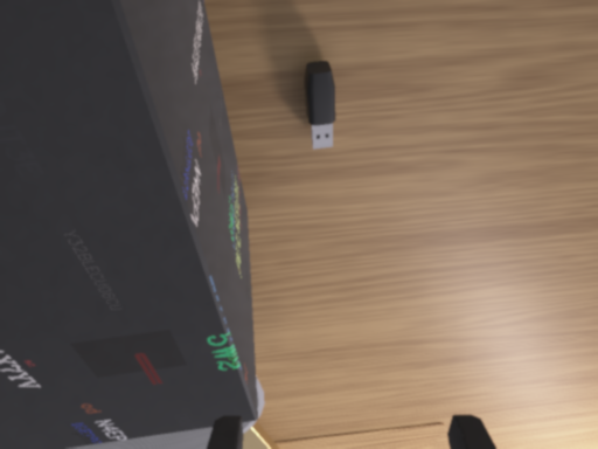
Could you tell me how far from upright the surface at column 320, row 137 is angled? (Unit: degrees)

~90°

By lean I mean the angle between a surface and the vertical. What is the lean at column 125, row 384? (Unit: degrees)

~90°

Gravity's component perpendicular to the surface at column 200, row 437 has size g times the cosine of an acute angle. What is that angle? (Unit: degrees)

~69°

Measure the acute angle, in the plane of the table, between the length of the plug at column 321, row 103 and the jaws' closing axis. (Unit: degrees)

~86°

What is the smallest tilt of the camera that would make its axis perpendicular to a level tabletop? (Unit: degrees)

~45°

